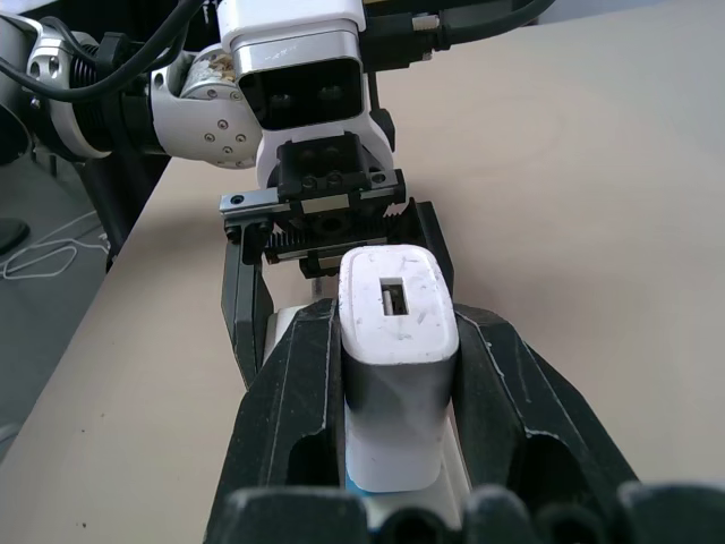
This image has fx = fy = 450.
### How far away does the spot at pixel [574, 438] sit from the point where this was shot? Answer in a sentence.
It's roughly 6 centimetres from the lens.

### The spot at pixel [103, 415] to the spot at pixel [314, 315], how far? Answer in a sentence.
It's about 16 centimetres.

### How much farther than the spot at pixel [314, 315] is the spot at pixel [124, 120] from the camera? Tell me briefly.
Estimated 17 centimetres.

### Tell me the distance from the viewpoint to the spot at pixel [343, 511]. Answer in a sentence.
I'd estimate 5 centimetres.

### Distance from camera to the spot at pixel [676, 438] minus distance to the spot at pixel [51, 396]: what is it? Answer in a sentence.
My estimate is -6 centimetres.

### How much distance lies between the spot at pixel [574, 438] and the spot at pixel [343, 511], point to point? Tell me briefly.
About 3 centimetres, straight-line.

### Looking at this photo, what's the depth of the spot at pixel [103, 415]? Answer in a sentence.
The spot at pixel [103, 415] sits about 19 centimetres away.

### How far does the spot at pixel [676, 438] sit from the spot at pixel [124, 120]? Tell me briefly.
About 30 centimetres apart.

